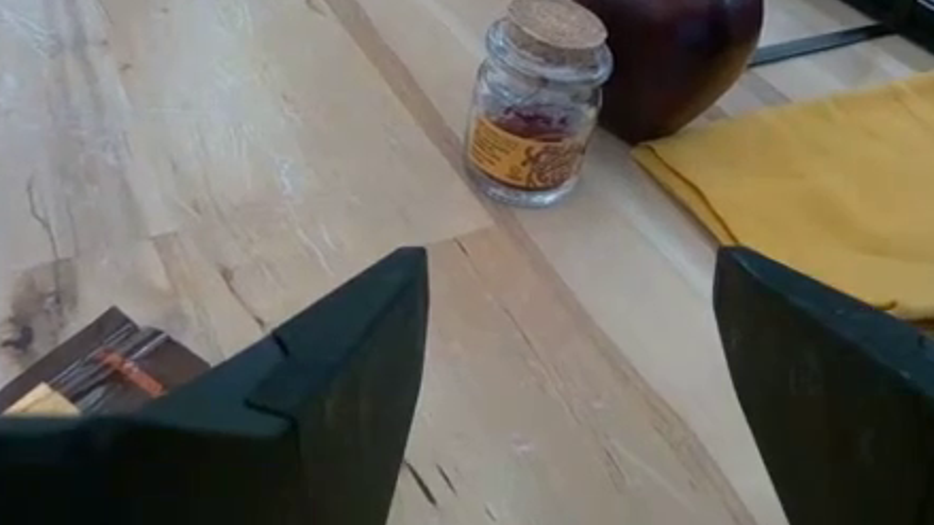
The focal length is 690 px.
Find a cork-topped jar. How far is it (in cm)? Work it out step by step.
Position in the image: (535, 98)
Edge pixels: (475, 85), (597, 116)
Span in the image = sqrt((597 - 475)**2 + (116 - 85)**2) = 126 px
Physical span ~ 3.9 cm
Distance = focal length * physical span / span in the image = 690 * 3.9 / 126 = 21.4 cm
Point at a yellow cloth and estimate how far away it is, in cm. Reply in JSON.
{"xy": [932, 194], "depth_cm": 27.0}
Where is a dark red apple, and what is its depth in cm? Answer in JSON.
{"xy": [681, 1], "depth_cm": 22.2}
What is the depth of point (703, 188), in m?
0.245
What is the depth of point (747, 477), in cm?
16.8
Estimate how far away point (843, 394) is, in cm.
7.3
